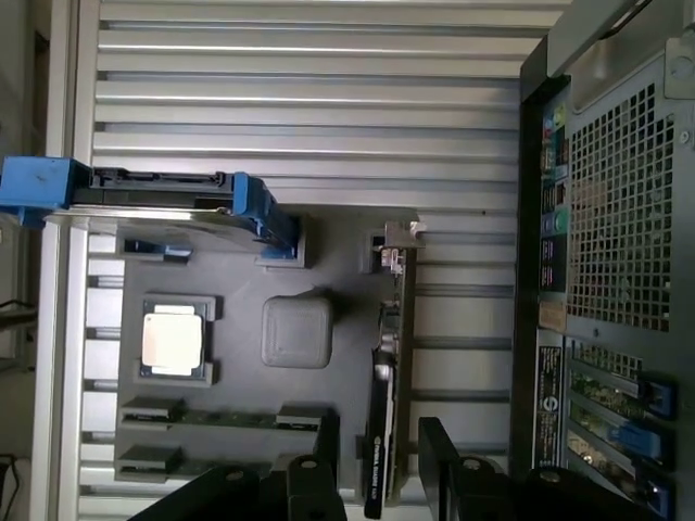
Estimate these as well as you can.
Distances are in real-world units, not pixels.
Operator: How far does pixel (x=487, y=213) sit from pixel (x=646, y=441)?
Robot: 18.0cm
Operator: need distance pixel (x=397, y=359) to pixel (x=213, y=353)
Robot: 14.3cm
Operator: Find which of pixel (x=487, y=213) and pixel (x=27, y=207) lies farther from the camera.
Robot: Pixel (x=487, y=213)
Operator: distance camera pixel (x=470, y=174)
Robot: 31.9cm
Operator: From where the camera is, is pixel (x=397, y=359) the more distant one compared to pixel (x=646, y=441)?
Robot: Yes
